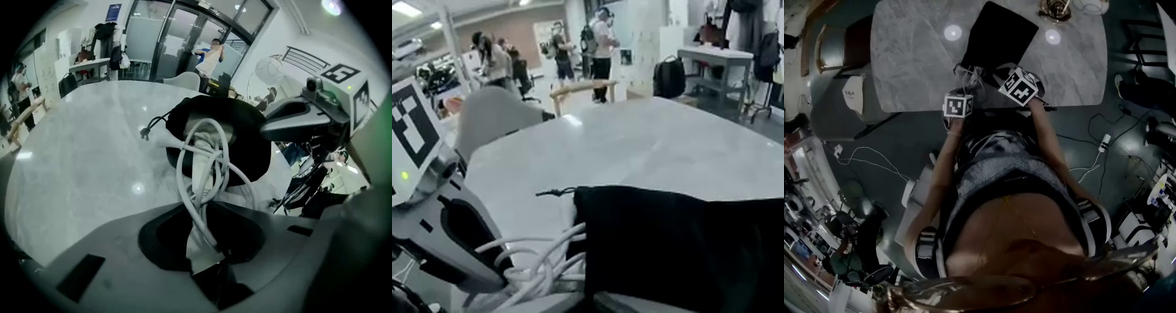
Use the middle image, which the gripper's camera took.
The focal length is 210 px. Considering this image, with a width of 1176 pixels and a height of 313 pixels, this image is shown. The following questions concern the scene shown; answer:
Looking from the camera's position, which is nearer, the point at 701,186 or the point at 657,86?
the point at 701,186

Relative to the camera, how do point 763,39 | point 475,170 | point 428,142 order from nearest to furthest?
point 428,142 < point 475,170 < point 763,39

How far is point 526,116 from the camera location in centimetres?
104.9

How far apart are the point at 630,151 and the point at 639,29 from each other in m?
3.686

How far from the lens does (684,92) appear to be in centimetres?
226.5

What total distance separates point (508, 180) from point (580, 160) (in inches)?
5.80

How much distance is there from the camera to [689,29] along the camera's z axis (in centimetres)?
252.2

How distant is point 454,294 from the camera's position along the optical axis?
0.200 meters

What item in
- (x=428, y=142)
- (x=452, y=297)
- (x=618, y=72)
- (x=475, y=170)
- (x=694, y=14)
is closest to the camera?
(x=428, y=142)

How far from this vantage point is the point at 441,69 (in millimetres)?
1966

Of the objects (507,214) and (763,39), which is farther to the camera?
(763,39)

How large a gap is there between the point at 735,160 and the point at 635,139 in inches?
8.33

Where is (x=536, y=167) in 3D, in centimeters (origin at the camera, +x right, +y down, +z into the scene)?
(-10.5, 2.1, 41.9)

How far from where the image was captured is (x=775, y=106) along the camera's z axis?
223.1 cm

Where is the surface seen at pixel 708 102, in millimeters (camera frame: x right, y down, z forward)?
(1339, -638, 2151)

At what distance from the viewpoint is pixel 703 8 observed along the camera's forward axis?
7.938ft

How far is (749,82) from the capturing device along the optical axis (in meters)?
2.082

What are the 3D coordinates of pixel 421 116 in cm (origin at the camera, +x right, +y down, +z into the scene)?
(-12.7, -3.5, 13.8)

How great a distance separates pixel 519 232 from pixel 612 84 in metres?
1.111

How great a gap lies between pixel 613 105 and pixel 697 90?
2.094 m

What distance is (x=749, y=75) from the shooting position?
2.002 meters

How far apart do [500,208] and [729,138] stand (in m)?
0.499

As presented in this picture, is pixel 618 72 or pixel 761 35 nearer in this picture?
pixel 761 35
